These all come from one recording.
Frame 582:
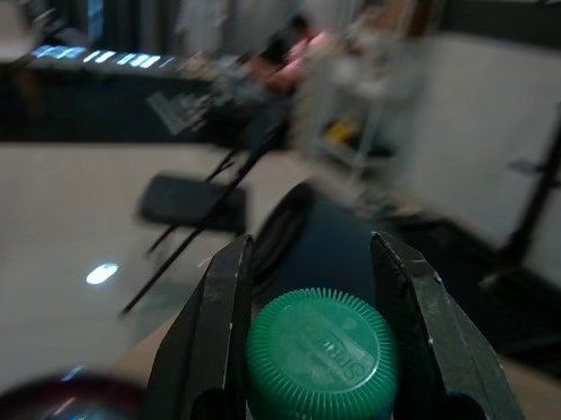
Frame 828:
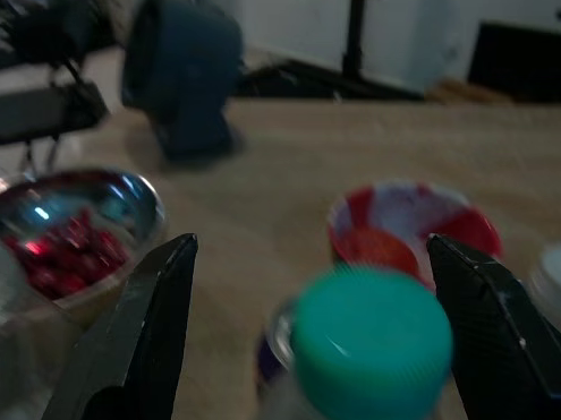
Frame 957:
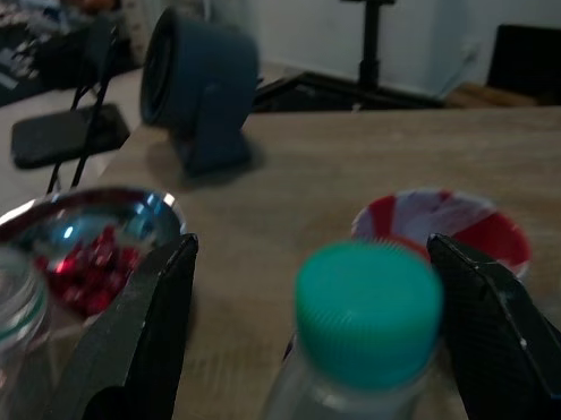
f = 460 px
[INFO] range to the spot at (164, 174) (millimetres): 550
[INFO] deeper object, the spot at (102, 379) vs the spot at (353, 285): spot at (353, 285)
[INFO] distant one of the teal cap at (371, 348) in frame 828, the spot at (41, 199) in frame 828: spot at (41, 199) in frame 828
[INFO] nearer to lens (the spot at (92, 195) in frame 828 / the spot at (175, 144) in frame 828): spot at (92, 195) in frame 828
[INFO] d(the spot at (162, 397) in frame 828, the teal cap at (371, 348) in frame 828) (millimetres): 37
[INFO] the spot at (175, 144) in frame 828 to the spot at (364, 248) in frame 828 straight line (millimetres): 274
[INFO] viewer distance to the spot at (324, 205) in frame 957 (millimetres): 480
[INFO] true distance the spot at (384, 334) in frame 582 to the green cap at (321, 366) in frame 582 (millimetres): 14
